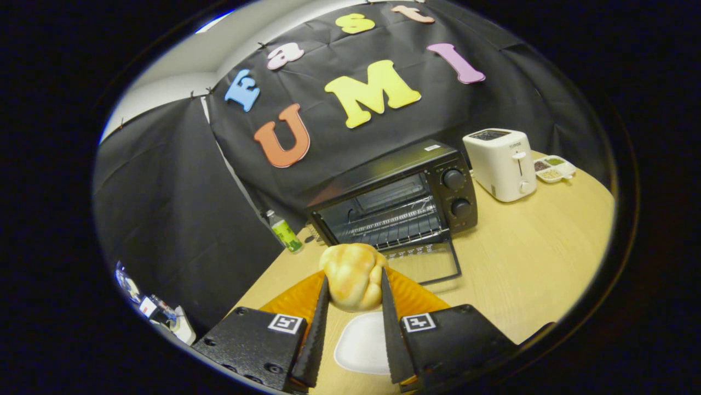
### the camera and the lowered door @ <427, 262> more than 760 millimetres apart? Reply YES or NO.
NO

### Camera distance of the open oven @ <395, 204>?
approx. 523 millimetres

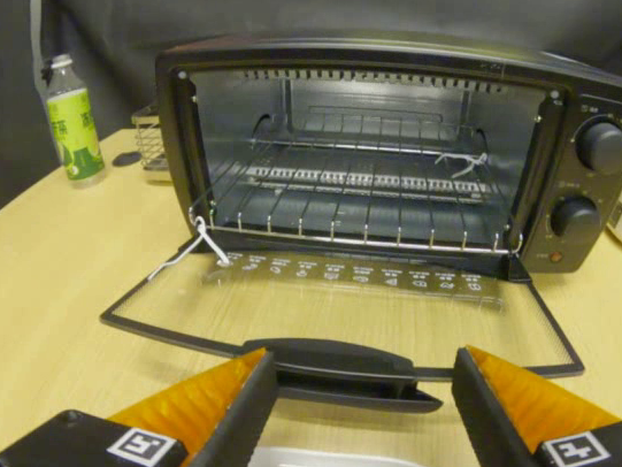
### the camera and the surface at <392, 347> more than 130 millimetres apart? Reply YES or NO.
YES

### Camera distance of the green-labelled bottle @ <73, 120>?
approx. 382 millimetres

